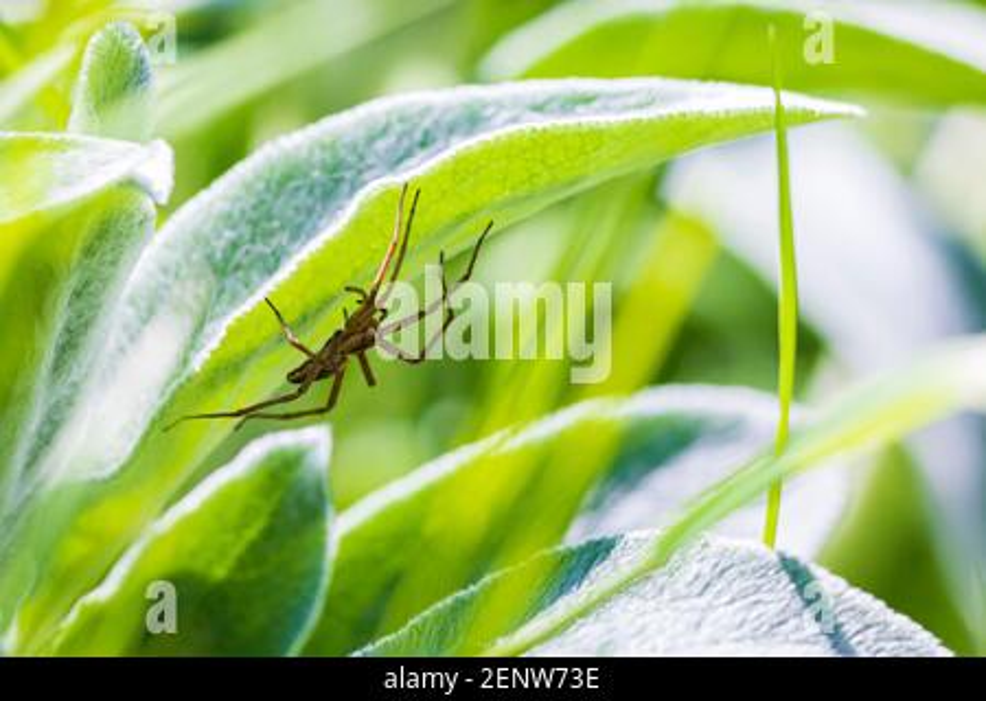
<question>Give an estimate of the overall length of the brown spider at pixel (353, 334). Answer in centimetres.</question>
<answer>4.1 cm.</answer>
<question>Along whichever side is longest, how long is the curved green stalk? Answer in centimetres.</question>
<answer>5.4 cm.</answer>
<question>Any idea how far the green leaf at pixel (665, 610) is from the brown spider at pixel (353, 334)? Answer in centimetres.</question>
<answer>5.0 cm.</answer>
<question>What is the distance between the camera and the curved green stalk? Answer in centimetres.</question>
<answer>24.4 cm.</answer>
